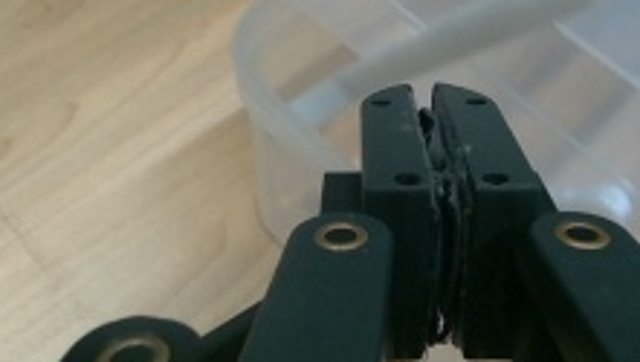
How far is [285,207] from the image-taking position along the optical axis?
0.832ft

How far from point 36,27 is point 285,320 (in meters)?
0.322

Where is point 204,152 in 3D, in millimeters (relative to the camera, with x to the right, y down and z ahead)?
(-54, -14, 304)

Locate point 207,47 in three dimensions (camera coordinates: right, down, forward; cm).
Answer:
(-5.9, -7.1, 33.7)

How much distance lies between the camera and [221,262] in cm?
27.6

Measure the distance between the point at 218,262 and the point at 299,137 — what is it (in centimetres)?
10.0

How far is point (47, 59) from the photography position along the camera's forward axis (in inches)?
12.85

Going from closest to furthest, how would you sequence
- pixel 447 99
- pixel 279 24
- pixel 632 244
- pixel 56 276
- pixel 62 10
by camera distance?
pixel 632 244, pixel 447 99, pixel 279 24, pixel 56 276, pixel 62 10

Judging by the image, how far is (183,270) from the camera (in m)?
0.273

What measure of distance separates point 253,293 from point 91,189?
0.088m

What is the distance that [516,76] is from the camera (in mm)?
342

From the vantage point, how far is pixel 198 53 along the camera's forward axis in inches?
13.16

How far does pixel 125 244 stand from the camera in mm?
278

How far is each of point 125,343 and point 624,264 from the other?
0.054 meters

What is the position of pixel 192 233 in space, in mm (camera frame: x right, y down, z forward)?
(-55, 22, 282)

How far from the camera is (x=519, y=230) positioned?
3.31 inches

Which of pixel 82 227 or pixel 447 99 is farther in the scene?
pixel 82 227

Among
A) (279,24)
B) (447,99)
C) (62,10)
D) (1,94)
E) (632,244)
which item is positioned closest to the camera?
(632,244)

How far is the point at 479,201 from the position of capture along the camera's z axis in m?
0.083

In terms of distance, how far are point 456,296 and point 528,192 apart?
0.062ft

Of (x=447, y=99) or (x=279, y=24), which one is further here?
(x=279, y=24)

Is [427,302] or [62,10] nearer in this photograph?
[427,302]

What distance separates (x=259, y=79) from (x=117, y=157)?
123 mm
